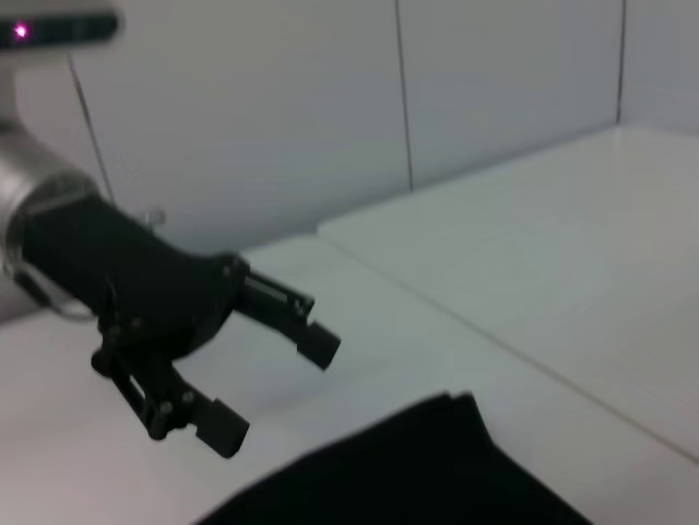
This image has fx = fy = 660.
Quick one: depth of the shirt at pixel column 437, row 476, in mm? 424mm
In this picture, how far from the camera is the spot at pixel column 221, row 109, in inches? 31.2in
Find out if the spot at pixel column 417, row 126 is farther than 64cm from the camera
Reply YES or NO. YES
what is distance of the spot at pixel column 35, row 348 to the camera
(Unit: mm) 651mm
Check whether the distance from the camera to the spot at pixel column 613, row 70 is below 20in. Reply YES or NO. NO
